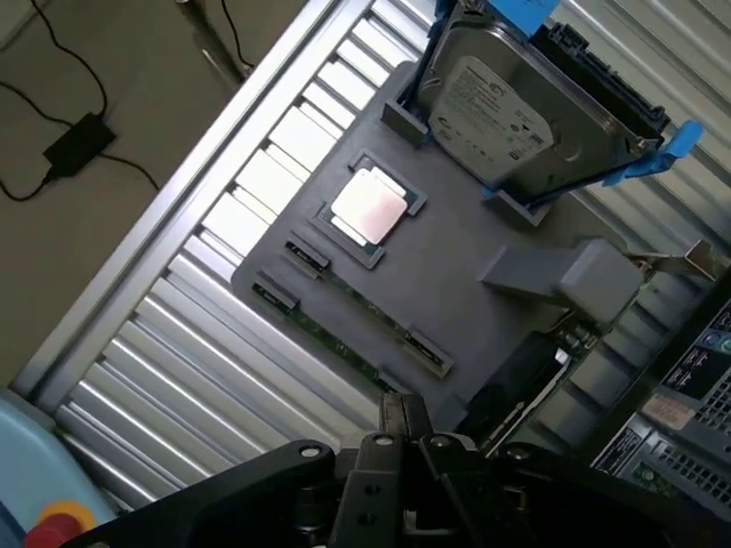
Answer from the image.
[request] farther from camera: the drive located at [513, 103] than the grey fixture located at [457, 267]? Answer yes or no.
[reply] No
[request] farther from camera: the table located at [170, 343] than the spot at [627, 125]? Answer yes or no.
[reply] Yes
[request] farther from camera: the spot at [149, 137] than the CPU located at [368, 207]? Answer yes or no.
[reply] Yes
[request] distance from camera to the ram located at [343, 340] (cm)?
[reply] 32.7 cm
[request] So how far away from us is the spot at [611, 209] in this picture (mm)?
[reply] 336 mm
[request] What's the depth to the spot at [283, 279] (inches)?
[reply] 12.7 in
